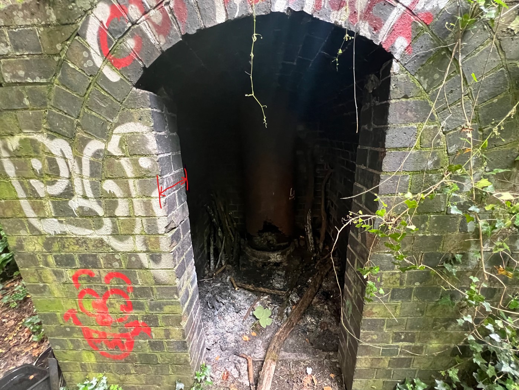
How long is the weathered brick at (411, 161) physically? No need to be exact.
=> 0.2 meters.
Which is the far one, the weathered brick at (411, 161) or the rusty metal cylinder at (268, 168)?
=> The rusty metal cylinder.
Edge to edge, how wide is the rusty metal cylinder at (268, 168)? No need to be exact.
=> 0.4 meters.
